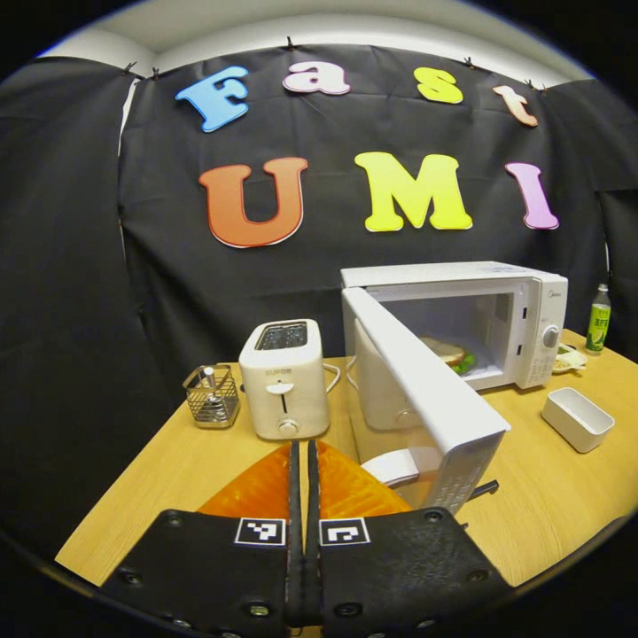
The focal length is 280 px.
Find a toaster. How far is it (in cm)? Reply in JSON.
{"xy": [283, 357], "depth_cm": 36.3}
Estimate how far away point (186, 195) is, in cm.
65.5
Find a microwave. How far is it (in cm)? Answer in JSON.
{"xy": [484, 307], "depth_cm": 48.3}
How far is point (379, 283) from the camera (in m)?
0.385
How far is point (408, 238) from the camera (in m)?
0.739
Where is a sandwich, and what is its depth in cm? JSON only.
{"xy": [452, 353], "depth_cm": 45.4}
